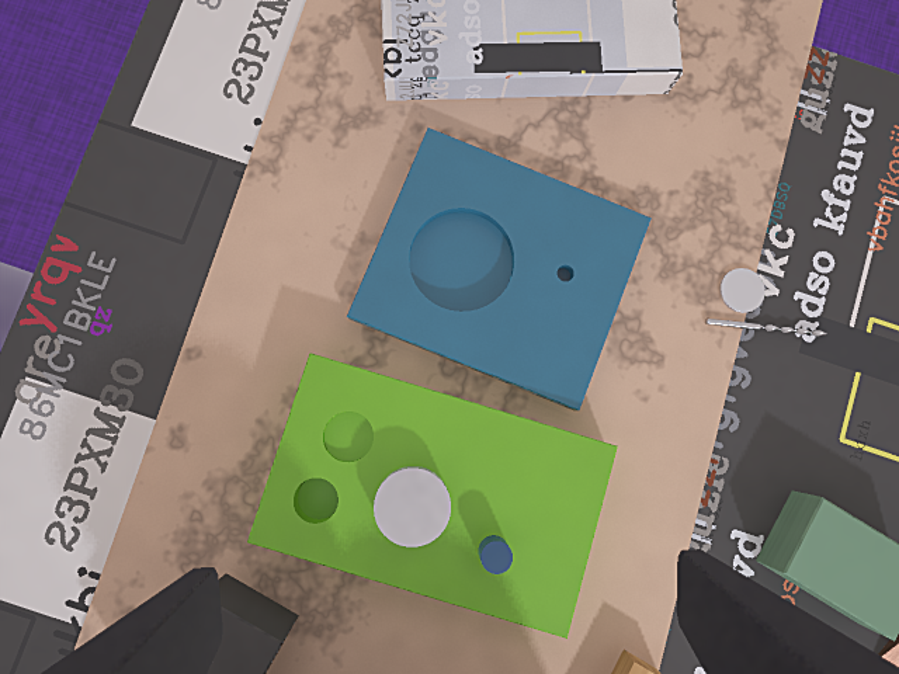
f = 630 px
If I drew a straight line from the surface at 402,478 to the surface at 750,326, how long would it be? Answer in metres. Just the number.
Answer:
0.183
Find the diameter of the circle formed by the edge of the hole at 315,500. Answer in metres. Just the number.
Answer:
0.019
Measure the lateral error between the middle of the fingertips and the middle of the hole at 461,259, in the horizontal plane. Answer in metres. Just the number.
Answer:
0.111
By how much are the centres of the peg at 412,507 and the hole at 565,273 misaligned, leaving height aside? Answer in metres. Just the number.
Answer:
0.126
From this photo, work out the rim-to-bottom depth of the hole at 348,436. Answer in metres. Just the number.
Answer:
0.004
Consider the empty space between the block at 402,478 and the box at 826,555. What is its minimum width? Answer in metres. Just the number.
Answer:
0.083
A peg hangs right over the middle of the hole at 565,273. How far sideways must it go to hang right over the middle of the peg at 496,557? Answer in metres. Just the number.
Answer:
0.130
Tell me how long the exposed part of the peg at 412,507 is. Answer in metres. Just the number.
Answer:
0.010
